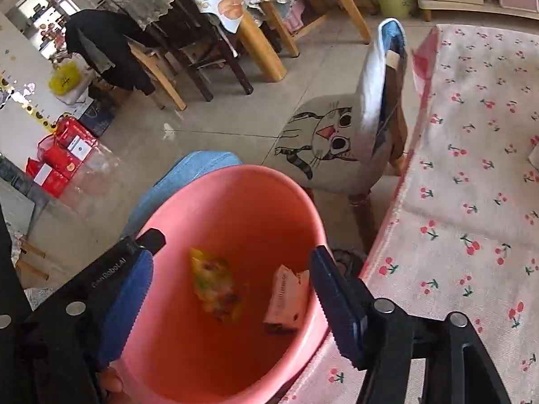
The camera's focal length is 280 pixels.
Out of the snack bag and the cat-face cushion, closest to the camera is the snack bag.
In reality, the snack bag is 47mm wide.
